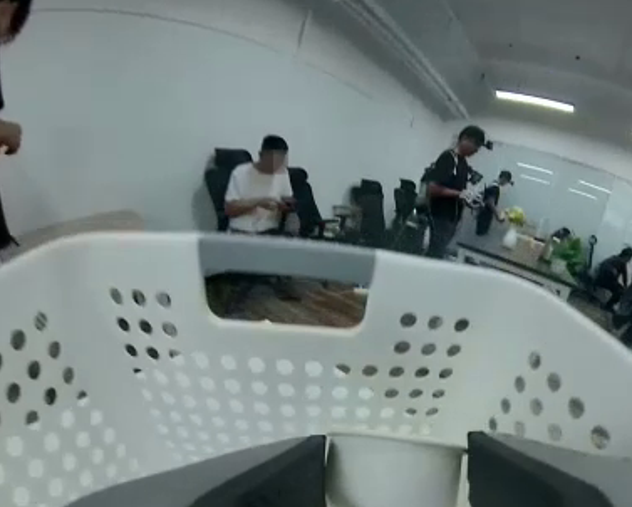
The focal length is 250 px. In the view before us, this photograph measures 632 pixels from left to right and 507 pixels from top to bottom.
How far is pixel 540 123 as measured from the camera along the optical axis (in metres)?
3.50

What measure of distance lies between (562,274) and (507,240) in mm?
619

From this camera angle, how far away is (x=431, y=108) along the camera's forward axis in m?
4.38

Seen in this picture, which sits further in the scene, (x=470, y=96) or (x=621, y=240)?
(x=470, y=96)

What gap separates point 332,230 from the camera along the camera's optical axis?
8.909 feet

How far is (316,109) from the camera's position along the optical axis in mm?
2824

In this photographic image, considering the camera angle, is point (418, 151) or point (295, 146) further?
point (418, 151)

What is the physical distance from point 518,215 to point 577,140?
3835 mm

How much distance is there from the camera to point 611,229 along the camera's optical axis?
263.6 centimetres

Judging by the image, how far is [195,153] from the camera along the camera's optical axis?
2149mm

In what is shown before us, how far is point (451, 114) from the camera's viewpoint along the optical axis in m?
4.89

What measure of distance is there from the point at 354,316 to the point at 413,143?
3.65 metres

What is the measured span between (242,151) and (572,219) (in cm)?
524.5

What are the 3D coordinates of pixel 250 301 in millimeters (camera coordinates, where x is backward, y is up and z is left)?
(-2205, -392, 567)

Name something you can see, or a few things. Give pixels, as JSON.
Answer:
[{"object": "white basket", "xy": [52, 390]}]

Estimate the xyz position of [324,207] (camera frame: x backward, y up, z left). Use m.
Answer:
(-3.350, 0.592, -0.098)

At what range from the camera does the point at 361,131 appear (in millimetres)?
3397

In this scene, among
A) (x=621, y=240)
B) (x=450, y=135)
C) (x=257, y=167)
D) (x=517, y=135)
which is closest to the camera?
(x=257, y=167)
